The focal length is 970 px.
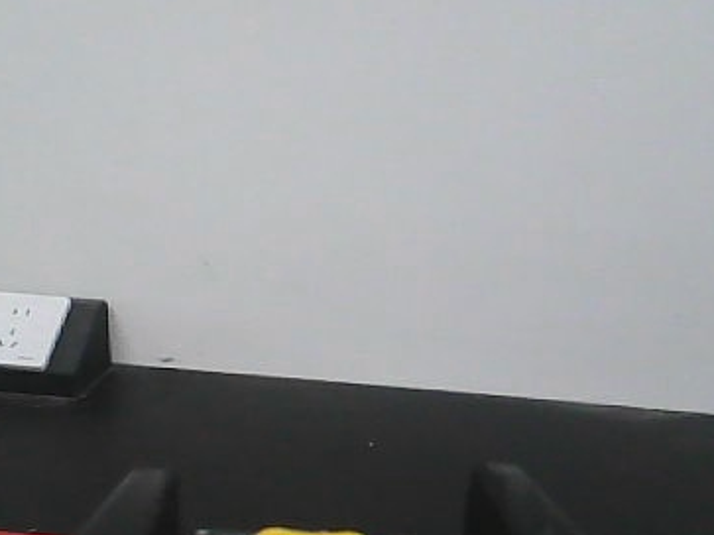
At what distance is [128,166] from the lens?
0.921 m

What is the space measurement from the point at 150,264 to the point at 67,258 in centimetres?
8.5

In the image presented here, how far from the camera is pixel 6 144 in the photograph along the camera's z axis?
0.928 metres

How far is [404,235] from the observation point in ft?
2.978

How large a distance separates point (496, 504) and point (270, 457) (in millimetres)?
708

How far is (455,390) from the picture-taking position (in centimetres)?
94.7

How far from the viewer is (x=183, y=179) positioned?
0.919 metres

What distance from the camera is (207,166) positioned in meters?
0.910

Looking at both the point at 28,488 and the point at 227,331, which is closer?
the point at 28,488

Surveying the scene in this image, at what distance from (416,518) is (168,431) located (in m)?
0.246

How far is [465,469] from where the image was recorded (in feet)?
2.605

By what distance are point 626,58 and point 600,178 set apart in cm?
10.4

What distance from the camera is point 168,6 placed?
859mm

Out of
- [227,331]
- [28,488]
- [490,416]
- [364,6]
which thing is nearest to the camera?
[28,488]

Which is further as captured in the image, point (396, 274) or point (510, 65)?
point (396, 274)

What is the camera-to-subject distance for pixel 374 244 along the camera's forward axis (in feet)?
2.999

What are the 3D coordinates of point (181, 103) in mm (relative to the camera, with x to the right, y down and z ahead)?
(-159, -150, 889)

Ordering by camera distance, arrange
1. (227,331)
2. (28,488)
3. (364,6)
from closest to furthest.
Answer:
1. (28,488)
2. (364,6)
3. (227,331)

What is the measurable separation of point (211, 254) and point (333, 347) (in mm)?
149

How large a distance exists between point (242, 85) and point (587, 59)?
298 millimetres

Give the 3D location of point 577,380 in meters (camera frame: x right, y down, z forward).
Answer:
(0.209, 0.108, 0.929)

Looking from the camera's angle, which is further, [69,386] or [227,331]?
[227,331]

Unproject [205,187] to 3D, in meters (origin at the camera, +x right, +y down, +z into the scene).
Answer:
(-0.143, -0.075, 0.918)
